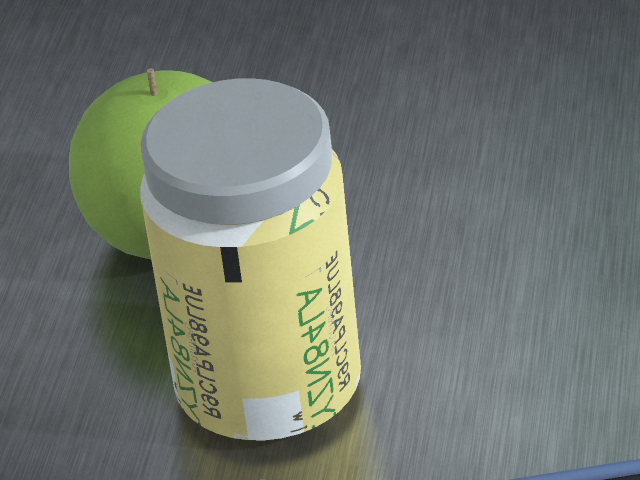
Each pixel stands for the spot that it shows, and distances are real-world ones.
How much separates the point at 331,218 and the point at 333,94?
0.199m

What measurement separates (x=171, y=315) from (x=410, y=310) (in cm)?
10.5

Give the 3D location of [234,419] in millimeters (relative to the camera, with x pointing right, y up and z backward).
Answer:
(-28, -59, -699)

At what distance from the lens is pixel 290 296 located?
0.666 metres

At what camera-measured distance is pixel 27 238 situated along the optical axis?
80.2cm

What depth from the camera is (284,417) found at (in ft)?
2.288

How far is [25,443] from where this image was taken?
28.33 inches

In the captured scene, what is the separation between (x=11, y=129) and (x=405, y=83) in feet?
0.521

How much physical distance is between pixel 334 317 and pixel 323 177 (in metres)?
0.053

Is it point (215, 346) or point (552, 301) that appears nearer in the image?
point (215, 346)

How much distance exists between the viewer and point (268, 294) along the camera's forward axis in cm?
66.3

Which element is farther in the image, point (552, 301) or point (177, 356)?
point (552, 301)

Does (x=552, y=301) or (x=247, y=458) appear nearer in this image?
(x=247, y=458)

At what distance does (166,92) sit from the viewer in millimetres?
756

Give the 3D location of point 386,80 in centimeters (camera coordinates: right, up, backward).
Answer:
(2.7, 6.4, -86.0)

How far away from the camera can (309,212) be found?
65.6 cm

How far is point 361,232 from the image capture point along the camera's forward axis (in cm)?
78.9

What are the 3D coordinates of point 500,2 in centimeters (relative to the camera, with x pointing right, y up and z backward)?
(7.6, 9.9, -89.6)

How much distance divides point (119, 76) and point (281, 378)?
0.762ft

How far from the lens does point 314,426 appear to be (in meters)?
0.705

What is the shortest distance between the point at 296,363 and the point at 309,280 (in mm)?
32
